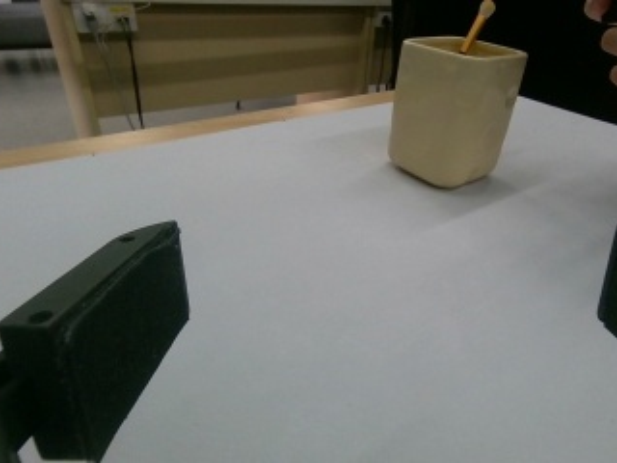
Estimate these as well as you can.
> How much distance separates the camera from the spot at (151, 340)?
8.5 cm.
> What distance separates the spot at (149, 294) from the camera?
8.4 cm.
> Can you tell how far the spot at (363, 139) is from the camera?
45.3 cm.
> What's the depth to the spot at (415, 330)?
22.4 cm.
> camera distance: the spot at (114, 41) less than the spot at (392, 255)? Return a boolean.
False
